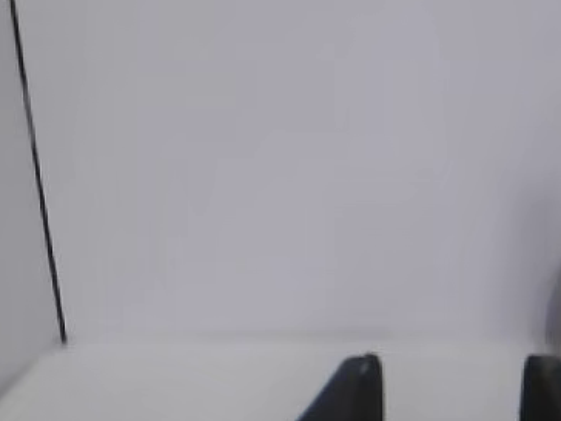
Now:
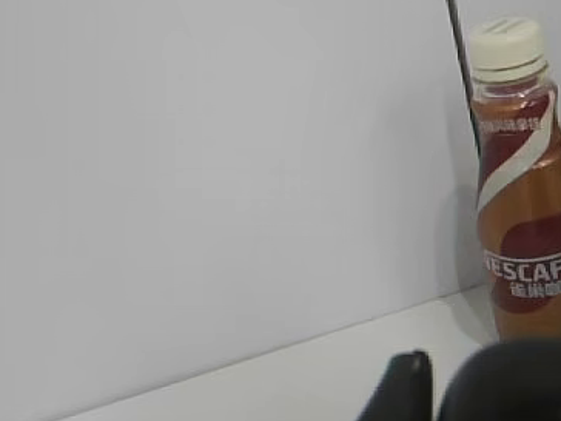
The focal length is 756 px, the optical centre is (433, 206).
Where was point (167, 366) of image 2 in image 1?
[330, 326]
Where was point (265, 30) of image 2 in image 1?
[470, 122]
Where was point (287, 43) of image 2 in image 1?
[480, 134]
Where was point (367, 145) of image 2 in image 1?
[511, 214]
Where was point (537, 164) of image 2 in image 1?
out of view
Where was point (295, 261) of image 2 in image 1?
[437, 279]
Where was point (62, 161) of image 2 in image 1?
[319, 169]
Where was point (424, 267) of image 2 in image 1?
[524, 312]
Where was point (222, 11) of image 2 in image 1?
[447, 104]
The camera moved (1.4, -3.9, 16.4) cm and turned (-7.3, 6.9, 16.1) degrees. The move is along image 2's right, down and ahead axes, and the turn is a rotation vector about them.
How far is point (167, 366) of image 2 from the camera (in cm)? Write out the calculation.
Same point in image 1: (330, 326)
Lens distortion: small
Without the rotation = (330, 326) rotated by (7.3, -6.9, -16.1) degrees = (263, 268)
Parallax in y = 268 - 366 = -98 px
Pixels from centre = 268 - 206 = 62 px
Depth = (focal length × move down - pixels from centre × move ahead) / parallax = (756 × (-3.9) - 62 × 16.4) / (-98) = (-2948.4 - 1016.8) / (-98) = -3965.2 / (-98) = 40.5 cm
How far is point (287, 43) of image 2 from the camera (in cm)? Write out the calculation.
Same point in image 1: (480, 134)
Lens distortion: small
Without the rotation = (480, 134) rotated by (7.3, -6.9, -16.1) degrees = (354, 38)
Parallax in x = 354 - 287 = 67 px
Pixels from centre = 354 - 433 = -79 px
Depth = (focal length × move right - pixels from centre × move ahead) / parallax = (756 × 1.4 - (-79) × 16.4) / 67 = (1058.4 - (-1295.6)) / 67 = 2354 / 67 = 35.1 cm
